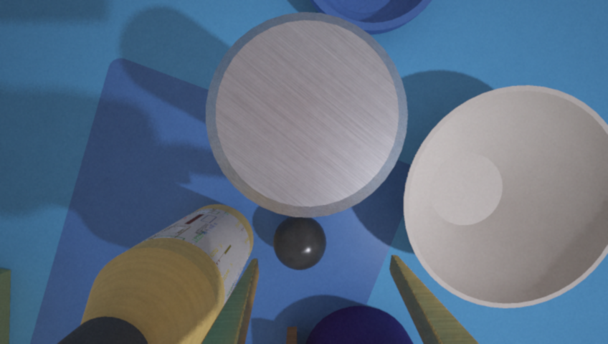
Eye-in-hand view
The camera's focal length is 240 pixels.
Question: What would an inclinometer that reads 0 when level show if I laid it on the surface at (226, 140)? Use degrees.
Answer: around 0°

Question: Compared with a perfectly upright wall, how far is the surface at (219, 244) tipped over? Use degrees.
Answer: around 0°

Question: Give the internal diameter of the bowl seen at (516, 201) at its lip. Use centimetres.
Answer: around 13.4 centimetres

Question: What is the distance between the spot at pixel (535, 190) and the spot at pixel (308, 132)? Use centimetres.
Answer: around 21.4 centimetres

